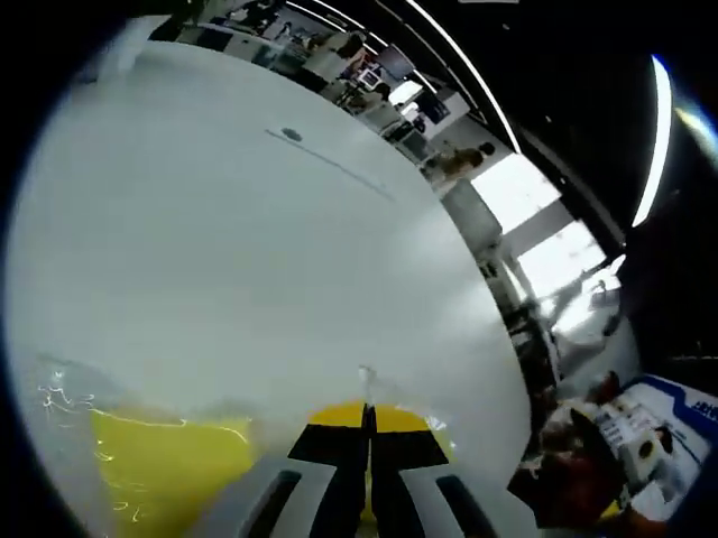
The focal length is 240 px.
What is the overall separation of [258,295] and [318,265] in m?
0.069

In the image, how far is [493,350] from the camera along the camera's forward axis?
0.451 meters

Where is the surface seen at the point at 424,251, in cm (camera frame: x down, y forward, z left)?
(-7.0, 41.9, -9.6)

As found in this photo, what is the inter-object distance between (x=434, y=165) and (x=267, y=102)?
3.236 metres

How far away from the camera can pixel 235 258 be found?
14.7 cm

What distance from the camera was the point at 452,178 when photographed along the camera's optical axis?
116.85 inches

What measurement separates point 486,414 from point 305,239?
13.55 inches

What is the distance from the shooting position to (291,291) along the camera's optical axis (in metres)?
0.170

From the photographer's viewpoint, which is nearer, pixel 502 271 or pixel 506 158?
pixel 502 271

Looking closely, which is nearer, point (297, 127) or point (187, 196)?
point (187, 196)

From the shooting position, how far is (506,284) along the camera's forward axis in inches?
72.30

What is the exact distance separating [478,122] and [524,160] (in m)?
1.753

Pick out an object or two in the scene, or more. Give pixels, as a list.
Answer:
- yellow block [168,482]

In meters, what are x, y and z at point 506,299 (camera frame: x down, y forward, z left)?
(0.083, 1.857, -1.190)

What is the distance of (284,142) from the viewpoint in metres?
0.273

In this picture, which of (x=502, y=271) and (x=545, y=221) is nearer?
(x=502, y=271)

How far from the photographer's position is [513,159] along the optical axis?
4.016 metres

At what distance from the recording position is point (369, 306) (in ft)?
0.751
